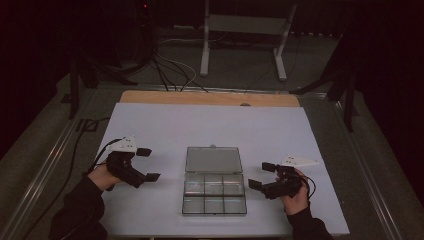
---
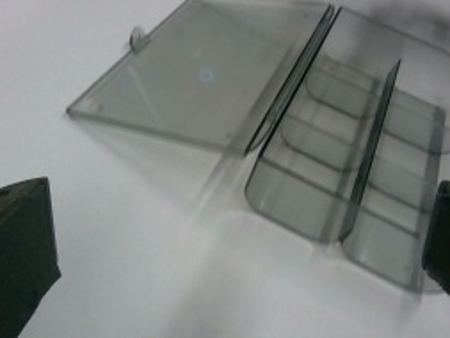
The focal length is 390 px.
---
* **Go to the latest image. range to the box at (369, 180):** 10.4 inches
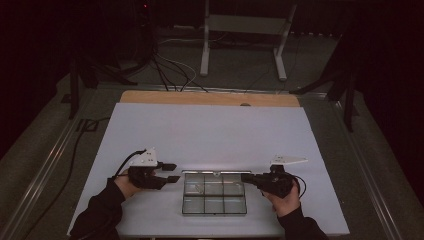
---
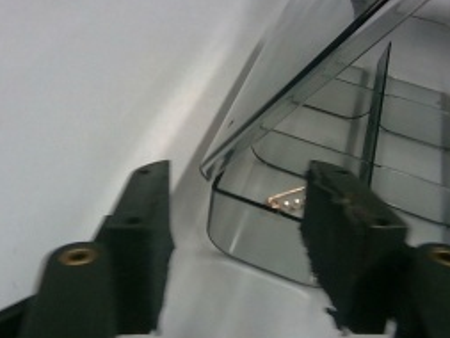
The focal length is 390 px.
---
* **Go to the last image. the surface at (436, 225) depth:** 7.9 inches
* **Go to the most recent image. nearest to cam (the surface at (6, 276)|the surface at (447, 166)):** The surface at (6, 276)
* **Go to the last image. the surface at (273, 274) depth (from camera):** 6.7 inches
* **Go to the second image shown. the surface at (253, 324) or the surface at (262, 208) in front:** The surface at (253, 324)
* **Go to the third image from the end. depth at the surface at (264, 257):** 8.5 inches
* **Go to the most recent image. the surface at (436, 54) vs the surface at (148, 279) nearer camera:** The surface at (148, 279)
